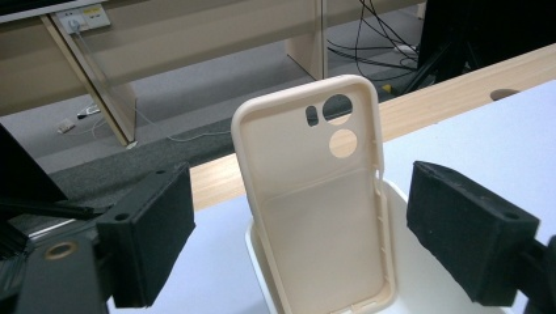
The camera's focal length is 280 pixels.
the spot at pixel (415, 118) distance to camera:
15.7 inches.
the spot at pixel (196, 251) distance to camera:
10.5 inches.
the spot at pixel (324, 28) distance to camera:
62.0 inches.
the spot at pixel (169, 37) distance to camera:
52.5 inches.
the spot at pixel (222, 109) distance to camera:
68.4 inches.
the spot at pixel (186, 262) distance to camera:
10.3 inches.
